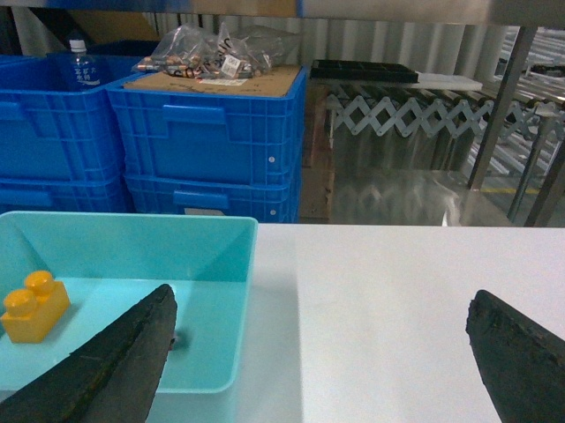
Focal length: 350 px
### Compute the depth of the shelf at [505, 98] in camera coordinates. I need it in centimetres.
120.8 cm or so.

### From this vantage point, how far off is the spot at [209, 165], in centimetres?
Roughly 63.9 cm.

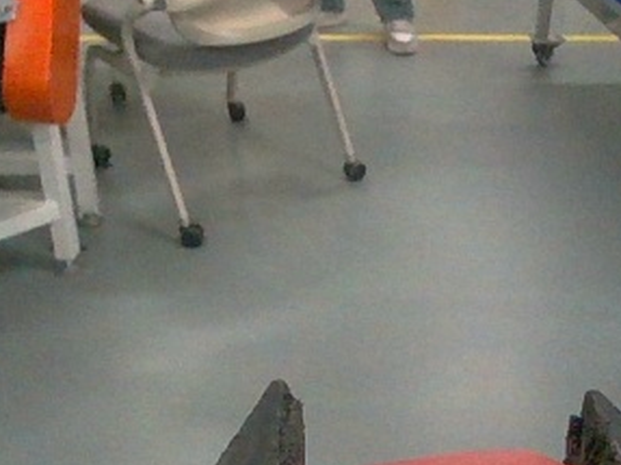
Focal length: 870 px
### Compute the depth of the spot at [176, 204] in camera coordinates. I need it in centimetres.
196.3 cm or so.

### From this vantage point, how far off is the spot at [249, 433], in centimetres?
Roughly 8.7 cm.

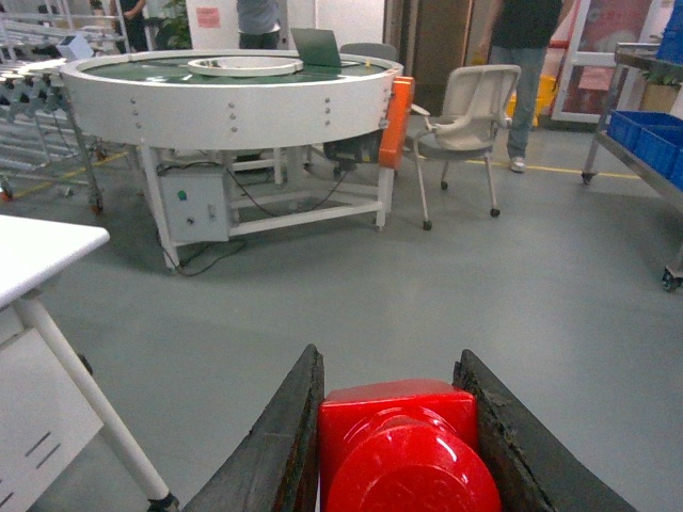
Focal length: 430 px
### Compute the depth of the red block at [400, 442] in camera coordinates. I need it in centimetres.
7.0 cm or so.

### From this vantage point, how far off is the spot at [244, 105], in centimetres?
Roughly 158.8 cm.

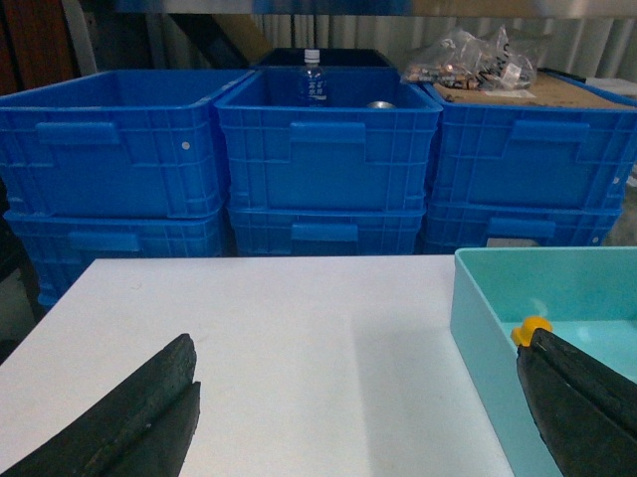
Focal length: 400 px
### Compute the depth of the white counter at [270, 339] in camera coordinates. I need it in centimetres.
45.7 cm or so.

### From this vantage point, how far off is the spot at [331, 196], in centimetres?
Roughly 61.2 cm.

